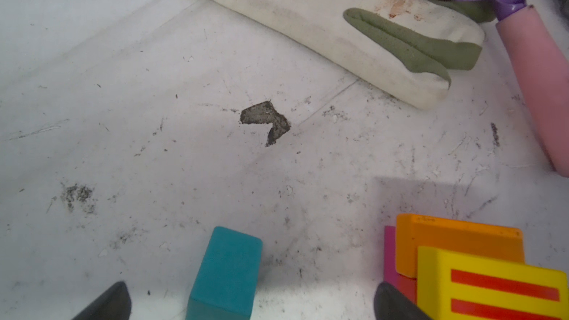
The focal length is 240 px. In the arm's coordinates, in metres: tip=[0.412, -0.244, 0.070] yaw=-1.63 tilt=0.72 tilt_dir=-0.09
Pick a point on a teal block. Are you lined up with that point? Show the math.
Teal block: at (223, 289)
Spot straight below the gripper: (250, 284)
Error right in the image ≈ -0.012 m
Error up in the image ≈ -0.002 m
Image right, in the arm's axes = (cos(yaw), sin(yaw)) = (cos(-1.63), sin(-1.63)) = (-0.059, -0.998)
Image up, in the arm's axes = (-sin(yaw), cos(yaw)) = (0.998, -0.059)
Move = error right · image right + error up · image up = -0.012 · (-0.059, -0.998) + (-0.002) · (0.998, -0.059) = (-0.001, 0.012) m
Goal = tip + move = (0.412, -0.244) + (-0.001, 0.012) = (0.411, -0.232) m
Distance to move = √((-0.001)² + 0.012²) = 0.012 m
Lined up (within 0.02 m)? 0.012 < 0.02, so yes
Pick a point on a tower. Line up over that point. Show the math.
Tower: at (469, 283)
Spot straight below the gripper: (250, 284)
Error right in the image ≈ 0.094 m
Error up in the image ≈ 0.003 m
Image right, in the arm's axes = (cos(yaw), sin(yaw)) = (cos(-1.63), sin(-1.63)) = (-0.059, -0.998)
Image up, in the arm's axes = (-sin(yaw), cos(yaw)) = (0.998, -0.059)
Move = error right · image right + error up · image up = 0.094 · (-0.059, -0.998) + 0.003 · (0.998, -0.059) = (-0.003, -0.094) m
Goal = tip + move = (0.412, -0.244) + (-0.003, -0.094) = (0.409, -0.338) m
Distance to move = √((-0.003)² + (-0.094)²) = 0.094 m
Lined up before the move (within 0.02 m)? 0.094 ≥ 0.02, so no
